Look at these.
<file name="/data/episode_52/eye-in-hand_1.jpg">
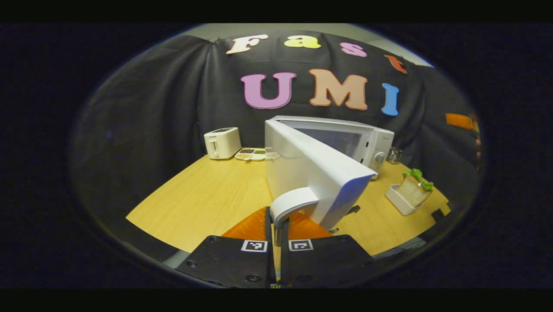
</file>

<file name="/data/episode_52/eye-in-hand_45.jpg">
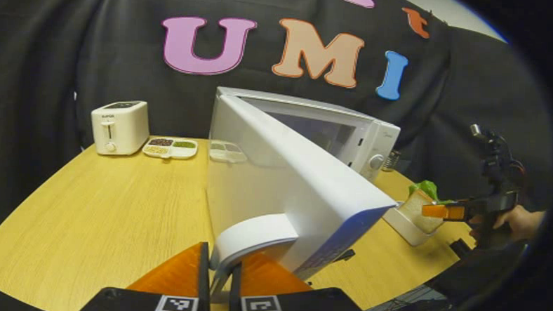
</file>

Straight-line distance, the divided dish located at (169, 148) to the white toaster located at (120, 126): 0.18m.
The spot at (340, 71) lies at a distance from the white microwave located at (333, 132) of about 0.39m.
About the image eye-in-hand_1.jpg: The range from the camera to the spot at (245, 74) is 0.63m.
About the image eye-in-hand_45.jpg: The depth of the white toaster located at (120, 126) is 0.46m.
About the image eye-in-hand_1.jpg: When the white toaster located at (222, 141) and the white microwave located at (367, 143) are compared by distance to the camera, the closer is the white microwave.
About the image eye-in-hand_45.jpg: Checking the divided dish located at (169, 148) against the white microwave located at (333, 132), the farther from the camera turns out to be the divided dish.
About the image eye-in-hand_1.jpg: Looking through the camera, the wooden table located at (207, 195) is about 0.37m away.
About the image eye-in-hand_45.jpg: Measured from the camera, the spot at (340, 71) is 0.77m away.
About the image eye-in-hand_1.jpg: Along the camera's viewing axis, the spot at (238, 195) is 0.39m out.
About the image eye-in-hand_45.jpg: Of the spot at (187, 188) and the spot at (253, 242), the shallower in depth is the spot at (253, 242).
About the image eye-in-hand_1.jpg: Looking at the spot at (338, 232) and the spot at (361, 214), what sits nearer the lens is the spot at (338, 232).
